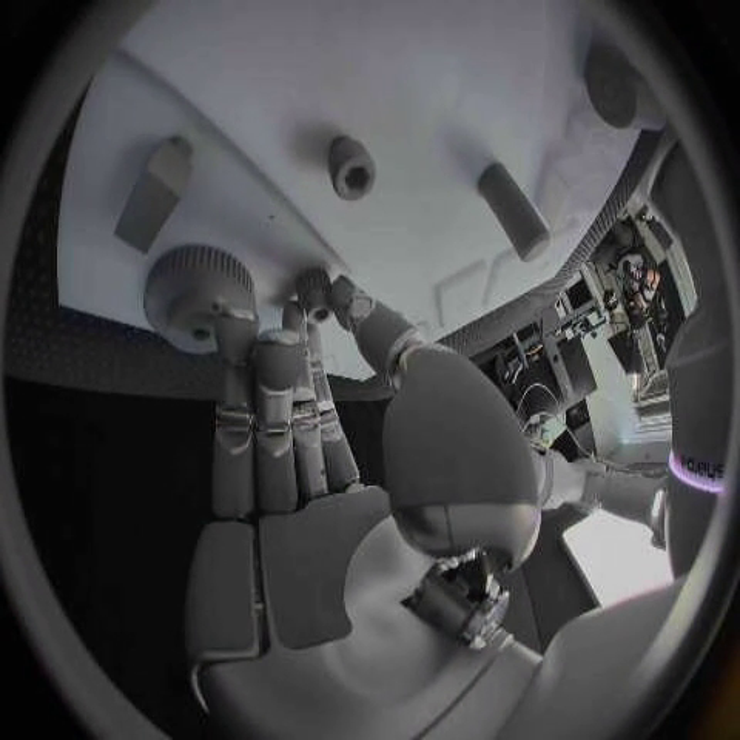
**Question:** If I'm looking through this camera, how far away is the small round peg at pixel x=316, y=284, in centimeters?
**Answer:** Estimated at 11.1 centimeters.

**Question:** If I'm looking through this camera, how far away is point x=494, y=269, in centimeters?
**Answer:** Estimated at 17.3 centimeters.

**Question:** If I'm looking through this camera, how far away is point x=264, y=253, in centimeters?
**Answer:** Estimated at 9.1 centimeters.

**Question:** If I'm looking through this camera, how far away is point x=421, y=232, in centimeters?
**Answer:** Estimated at 10.5 centimeters.

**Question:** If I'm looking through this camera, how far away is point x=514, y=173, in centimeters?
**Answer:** Estimated at 7.6 centimeters.

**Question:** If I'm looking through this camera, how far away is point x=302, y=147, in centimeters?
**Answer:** Estimated at 4.8 centimeters.

